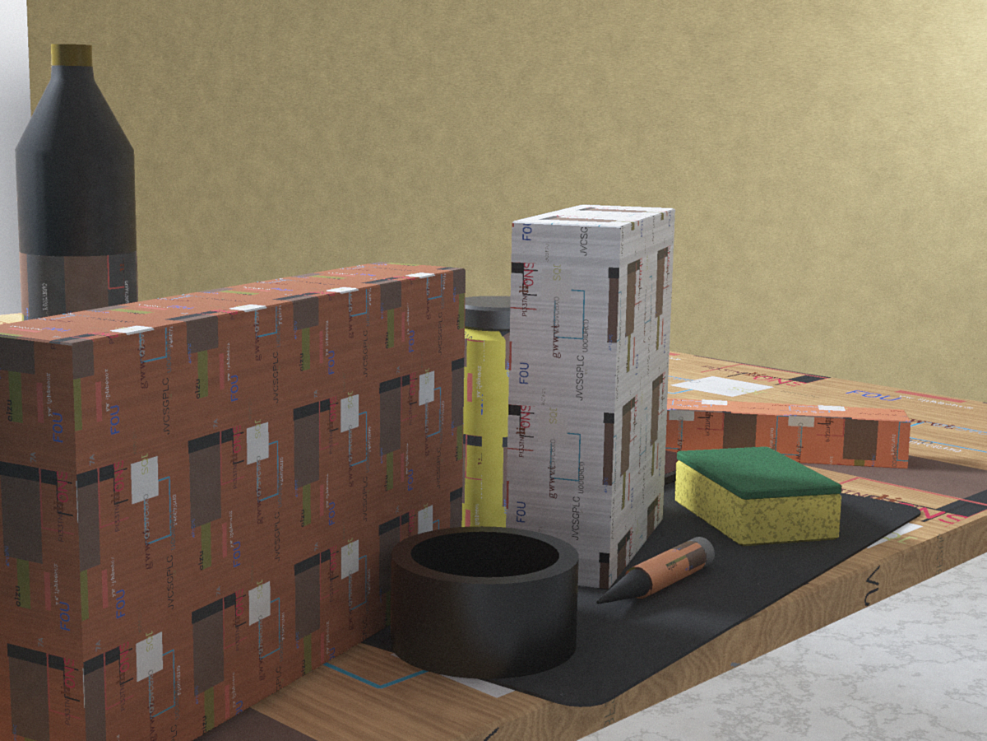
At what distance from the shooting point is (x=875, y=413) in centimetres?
115.0

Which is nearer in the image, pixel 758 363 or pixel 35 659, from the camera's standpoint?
pixel 35 659

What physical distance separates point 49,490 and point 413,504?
0.846ft

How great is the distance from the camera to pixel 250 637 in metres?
0.66

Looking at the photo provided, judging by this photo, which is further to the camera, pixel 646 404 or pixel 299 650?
pixel 646 404

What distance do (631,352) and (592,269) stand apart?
0.07 m

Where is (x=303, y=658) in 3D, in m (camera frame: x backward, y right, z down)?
(-0.698, -0.092, 0.138)

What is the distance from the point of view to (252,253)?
5588 millimetres

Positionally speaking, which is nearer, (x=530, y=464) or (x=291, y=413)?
(x=291, y=413)

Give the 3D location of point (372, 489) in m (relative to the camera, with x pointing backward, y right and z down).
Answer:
(-0.739, -0.062, 0.061)

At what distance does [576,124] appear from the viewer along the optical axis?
15.507 feet

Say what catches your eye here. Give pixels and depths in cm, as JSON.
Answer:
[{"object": "sponge", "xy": [758, 496], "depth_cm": 91.4}]

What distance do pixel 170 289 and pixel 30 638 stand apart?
17.799ft

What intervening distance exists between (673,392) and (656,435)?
19.31 inches

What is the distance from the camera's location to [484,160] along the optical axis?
4.94 m

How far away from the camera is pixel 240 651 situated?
65.2cm

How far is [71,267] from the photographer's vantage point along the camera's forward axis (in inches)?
42.70

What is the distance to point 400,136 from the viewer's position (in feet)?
16.80
